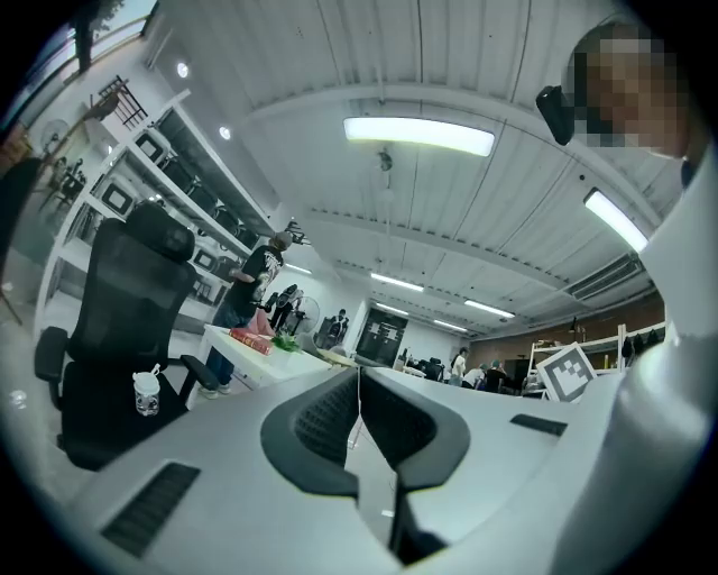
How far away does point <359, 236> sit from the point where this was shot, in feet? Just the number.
11.2

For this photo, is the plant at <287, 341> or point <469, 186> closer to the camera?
plant at <287, 341>

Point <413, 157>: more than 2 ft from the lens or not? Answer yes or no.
yes

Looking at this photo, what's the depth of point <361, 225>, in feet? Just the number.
9.2

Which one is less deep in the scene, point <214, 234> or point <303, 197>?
point <214, 234>

